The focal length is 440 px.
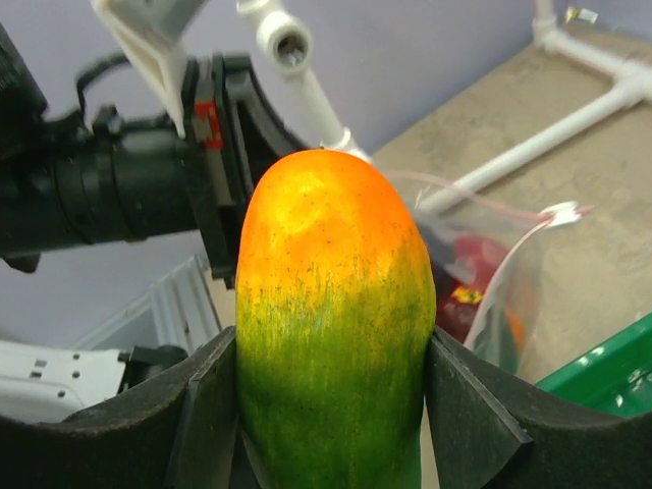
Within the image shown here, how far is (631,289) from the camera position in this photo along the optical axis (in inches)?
16.17

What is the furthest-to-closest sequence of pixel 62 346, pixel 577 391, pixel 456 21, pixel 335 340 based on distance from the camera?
pixel 62 346 → pixel 456 21 → pixel 577 391 → pixel 335 340

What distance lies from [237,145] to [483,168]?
1.389 ft

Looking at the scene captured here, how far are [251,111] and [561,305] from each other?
1.238 ft

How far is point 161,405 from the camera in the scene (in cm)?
7.2

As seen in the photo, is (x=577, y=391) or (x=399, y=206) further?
(x=577, y=391)

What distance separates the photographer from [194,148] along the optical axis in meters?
0.184

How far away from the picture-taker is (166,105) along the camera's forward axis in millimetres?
175

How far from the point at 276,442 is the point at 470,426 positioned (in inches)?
1.91

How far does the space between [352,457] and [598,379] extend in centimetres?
32.5

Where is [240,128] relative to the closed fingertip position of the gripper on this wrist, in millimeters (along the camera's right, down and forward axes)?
(-39, -78, 44)

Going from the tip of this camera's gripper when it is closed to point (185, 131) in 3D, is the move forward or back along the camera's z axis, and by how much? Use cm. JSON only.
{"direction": "forward", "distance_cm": 3.3}

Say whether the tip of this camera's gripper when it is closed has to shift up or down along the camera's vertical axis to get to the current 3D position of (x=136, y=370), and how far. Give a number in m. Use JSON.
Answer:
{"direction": "down", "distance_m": 0.088}

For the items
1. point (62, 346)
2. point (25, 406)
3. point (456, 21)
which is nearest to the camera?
point (25, 406)

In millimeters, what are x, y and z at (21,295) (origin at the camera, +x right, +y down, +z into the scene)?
(-443, 75, 652)

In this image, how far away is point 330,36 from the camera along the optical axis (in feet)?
1.948

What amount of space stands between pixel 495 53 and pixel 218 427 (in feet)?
2.483

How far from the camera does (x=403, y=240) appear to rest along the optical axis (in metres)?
0.113

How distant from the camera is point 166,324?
656 millimetres

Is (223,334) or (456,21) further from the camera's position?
(456,21)

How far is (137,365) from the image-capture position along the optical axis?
410 mm

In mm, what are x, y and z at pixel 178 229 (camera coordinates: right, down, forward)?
(-72, -7, 219)

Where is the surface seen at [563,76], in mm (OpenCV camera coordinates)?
(340, -239, 619)

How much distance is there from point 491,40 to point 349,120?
10.19 inches

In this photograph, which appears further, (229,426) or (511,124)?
(511,124)

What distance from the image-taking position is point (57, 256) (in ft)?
2.090

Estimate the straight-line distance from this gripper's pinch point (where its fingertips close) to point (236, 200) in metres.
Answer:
0.085
